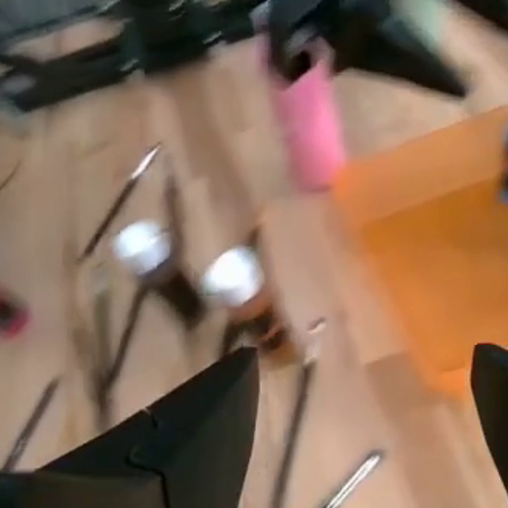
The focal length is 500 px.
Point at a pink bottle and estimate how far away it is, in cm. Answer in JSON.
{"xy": [305, 108], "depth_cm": 39.0}
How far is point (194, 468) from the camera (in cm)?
6.7
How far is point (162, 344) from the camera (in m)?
0.401
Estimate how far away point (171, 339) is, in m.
0.402
